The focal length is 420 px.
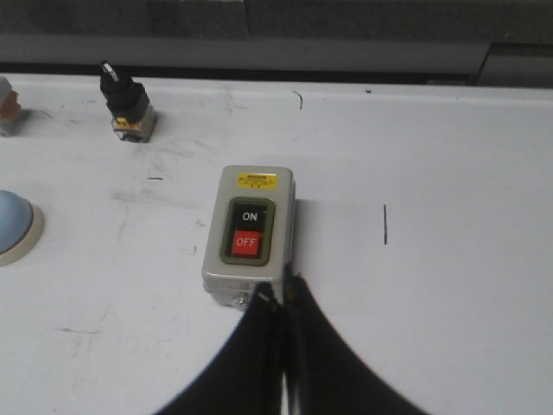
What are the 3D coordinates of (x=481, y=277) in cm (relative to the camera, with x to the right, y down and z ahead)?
(15.5, 5.9, 32.1)

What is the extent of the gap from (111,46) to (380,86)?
281 millimetres

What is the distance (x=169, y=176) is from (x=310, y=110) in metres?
0.154

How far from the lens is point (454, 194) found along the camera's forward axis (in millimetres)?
363

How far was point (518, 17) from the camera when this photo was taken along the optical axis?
1.170 ft

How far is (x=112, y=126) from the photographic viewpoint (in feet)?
1.315

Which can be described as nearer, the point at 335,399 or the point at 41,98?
the point at 335,399

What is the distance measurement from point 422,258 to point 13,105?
404mm

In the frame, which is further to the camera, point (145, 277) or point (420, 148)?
point (420, 148)

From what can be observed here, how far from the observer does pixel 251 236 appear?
0.289m

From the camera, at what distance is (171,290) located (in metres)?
0.327

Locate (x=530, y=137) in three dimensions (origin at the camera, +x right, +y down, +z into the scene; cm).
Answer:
(23.5, -5.5, 39.3)

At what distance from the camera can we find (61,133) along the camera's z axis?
42.7 cm

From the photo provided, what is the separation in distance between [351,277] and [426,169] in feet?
0.418

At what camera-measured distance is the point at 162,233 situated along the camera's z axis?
35.7cm

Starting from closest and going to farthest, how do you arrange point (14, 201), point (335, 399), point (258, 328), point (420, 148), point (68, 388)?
point (335, 399) < point (258, 328) < point (68, 388) < point (14, 201) < point (420, 148)

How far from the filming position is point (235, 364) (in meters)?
0.073

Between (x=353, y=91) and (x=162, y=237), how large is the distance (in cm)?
24.0

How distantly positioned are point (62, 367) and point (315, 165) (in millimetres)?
254

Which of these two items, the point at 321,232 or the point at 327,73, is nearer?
the point at 321,232

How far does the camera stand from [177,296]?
324 millimetres

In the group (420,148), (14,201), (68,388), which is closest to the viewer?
(68,388)

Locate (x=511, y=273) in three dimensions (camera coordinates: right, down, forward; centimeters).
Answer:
(17.7, 5.7, 32.0)
